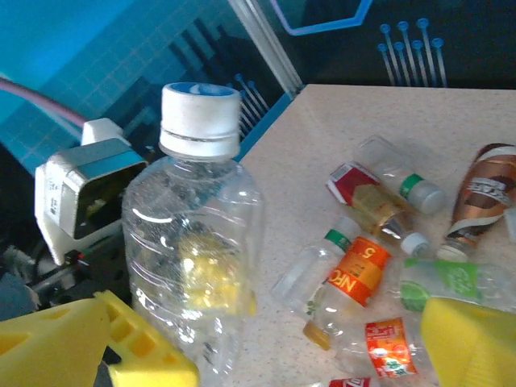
**Suppose a radar at the camera lens pinged once. Would the echo off the white cap at (199, 112) arrive after the echo off the brown-labelled bottle at (486, 193)?**
No

**A pointer held at the brown-labelled bottle at (486, 193) should indicate the blue-capped bottle at (192, 209). Which way in the image does it aim horizontally, left or right?**
Left

**Listing the blue-capped bottle at (192, 209) and the brown-labelled bottle at (486, 193) by position from left to right, someone accidentally reversed the order. Which ended up first, the blue-capped bottle at (192, 209) or the brown-labelled bottle at (486, 193)?**
The brown-labelled bottle

**Does the white cap at (199, 112) fail to be farther from the camera than the brown-labelled bottle at (486, 193)?**
Yes

